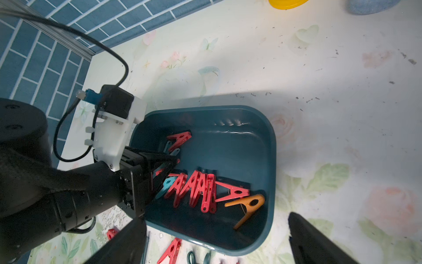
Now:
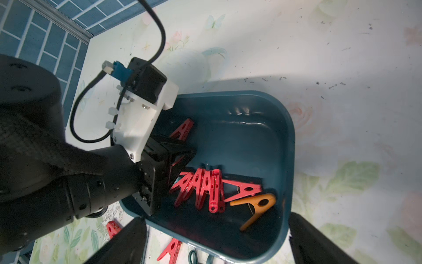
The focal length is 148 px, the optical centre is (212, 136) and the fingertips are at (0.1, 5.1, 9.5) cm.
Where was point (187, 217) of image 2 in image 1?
[185, 218]
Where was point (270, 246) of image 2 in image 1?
[257, 237]
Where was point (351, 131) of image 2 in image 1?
[325, 137]
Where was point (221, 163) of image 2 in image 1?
[215, 168]
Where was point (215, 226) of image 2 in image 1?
[211, 226]
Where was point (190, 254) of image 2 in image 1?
[189, 255]
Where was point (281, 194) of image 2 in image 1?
[269, 194]
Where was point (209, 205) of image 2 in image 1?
[202, 206]
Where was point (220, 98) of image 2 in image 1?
[212, 111]
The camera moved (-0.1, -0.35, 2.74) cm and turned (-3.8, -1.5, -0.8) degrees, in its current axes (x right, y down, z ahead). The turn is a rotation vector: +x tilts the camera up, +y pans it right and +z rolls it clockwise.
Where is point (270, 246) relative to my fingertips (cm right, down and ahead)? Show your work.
Same point in image 1: (257, 237)
Lens distortion: small
Without the rotation = (257, 237) rotated by (3.8, 1.5, 0.8) degrees = (258, 225)
Parallax in y = 225 - 246 = -21 px
Pixels from centre = 225 - 136 = 89 px
Depth = (focal length · move down - pixels from centre · move ahead) / parallax = (148 · (-0.35) - 89 · 2.74) / (-21) = (-51.8 - 243.86) / (-21) = -295.66 / (-21) = 14.1 cm
Right of the camera ≈ 5.4 cm
Down from the camera ≈ 9.8 cm
From the fingertips = (right, down, depth) - fingertips = (5.4, 9.8, 14.1) - (0.1, 5.1, 9.5) = (5.3, 4.7, 4.6) cm
If I closed now, would that point be between the fingertips? no
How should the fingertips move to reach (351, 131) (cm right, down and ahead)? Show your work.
Same point in image 1: (325, 137)
Lens distortion: small
Without the rotation = (325, 137) rotated by (3.8, 1.5, 0.8) degrees = (331, 129)
Parallax in x = 331 - 351 = -20 px
Pixels from centre = 331 - 212 = 119 px
Depth = (focal length · move right - pixels from centre · move ahead) / parallax = (148 · (-0.1) - 119 · 2.74) / (-20) = (-14.8 - 326.06) / (-20) = -340.86 / (-20) = 17.0 cm
Right of the camera = (x - centre x) · depth / focal length = (351 - 212) · 17.0 / 148 = 16.0 cm
Down from the camera = (y - centre y) · depth / focal length = (131 - 136) · 17.0 / 148 = -0.6 cm
From the fingertips = (right, down, depth) - fingertips = (16.0, -0.6, 17.0) - (0.1, 5.1, 9.5) = (15.9, -5.7, 7.5) cm
If I closed now, would that point be between the fingertips? no
